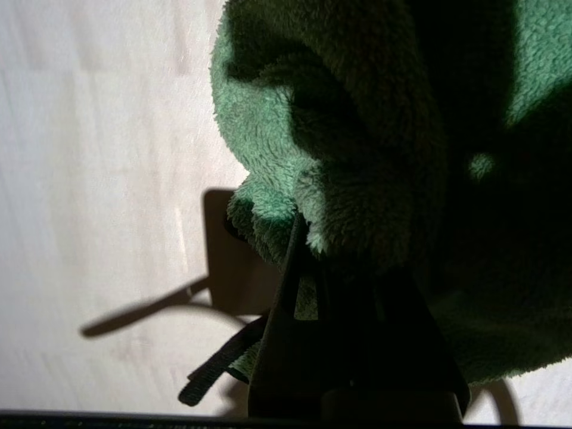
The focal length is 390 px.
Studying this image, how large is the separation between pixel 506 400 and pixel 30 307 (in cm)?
21.1

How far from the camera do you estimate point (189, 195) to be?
140 mm

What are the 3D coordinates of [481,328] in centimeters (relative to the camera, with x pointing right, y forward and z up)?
(6.6, 12.6, -3.8)

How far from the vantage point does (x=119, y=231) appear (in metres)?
0.150

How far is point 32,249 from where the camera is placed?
6.29 inches

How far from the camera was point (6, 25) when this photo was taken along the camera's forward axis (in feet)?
0.410

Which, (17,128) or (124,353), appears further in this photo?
(124,353)

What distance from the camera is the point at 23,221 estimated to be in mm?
154

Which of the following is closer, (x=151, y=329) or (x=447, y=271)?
(x=447, y=271)

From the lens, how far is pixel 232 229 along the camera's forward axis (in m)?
0.143

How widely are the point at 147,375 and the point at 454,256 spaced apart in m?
0.148

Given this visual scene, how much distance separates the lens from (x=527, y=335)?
4.96 inches

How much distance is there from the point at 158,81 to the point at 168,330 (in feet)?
0.338

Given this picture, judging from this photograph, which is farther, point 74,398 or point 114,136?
point 74,398

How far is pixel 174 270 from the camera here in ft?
0.506

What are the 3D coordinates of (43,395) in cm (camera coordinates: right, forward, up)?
(-12.5, 20.2, -9.4)

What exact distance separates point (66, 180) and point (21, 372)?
0.117 m
